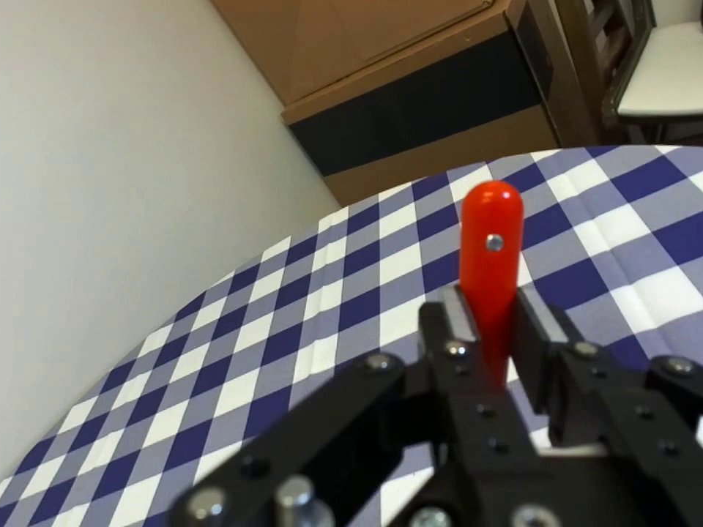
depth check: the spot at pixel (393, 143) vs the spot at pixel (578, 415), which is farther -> spot at pixel (393, 143)
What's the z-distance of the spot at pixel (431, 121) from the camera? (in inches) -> 45.7
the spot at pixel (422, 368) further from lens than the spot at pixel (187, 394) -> no
